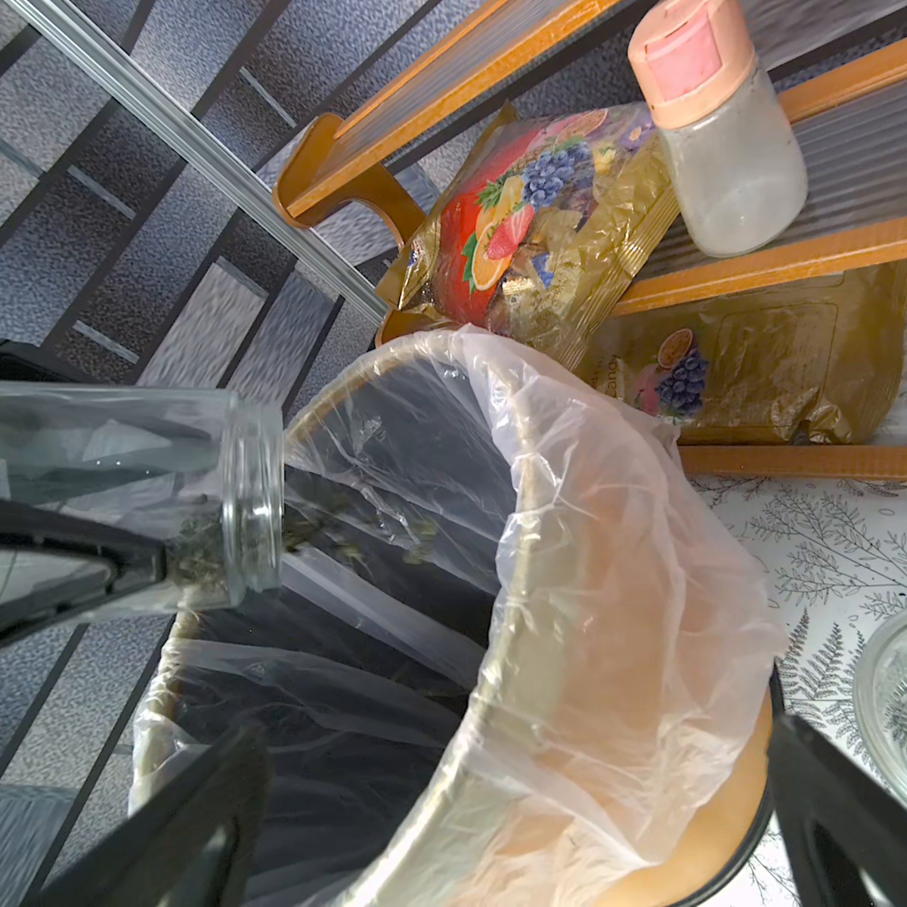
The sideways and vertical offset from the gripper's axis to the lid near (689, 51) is 0.07 metres right and 0.14 metres up.
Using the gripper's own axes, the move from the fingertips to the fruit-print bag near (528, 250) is 0.01 metres right, 0.05 metres up and 0.30 metres forward.
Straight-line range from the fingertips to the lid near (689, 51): 0.26 metres.
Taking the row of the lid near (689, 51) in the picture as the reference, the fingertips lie below it.
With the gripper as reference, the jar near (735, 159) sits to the right.
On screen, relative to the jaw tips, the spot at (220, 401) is higher.
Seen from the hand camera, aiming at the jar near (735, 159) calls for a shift up.
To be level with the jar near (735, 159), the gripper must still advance 0.23 metres.
